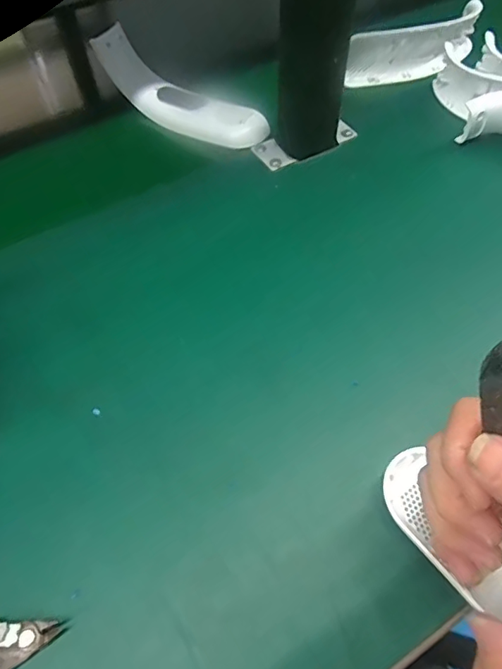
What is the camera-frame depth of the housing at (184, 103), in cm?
46.9
